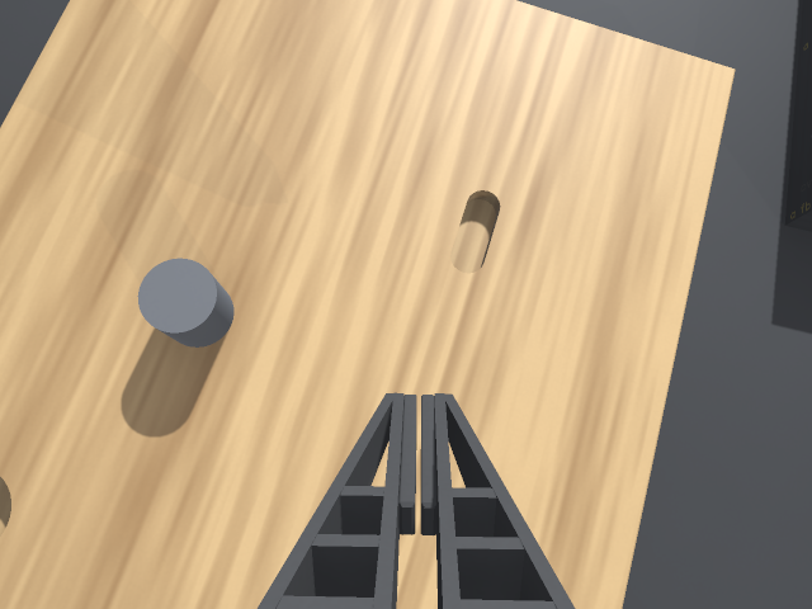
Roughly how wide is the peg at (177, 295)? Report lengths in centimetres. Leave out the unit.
1.6
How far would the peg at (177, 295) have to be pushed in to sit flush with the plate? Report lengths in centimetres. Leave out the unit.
1.7
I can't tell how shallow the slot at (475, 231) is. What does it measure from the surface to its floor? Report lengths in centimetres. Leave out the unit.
0.5
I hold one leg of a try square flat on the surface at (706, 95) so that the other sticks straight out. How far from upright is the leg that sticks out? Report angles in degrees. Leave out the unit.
0
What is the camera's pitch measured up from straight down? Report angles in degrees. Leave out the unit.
14
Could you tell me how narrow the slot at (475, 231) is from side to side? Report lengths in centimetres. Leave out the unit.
0.8
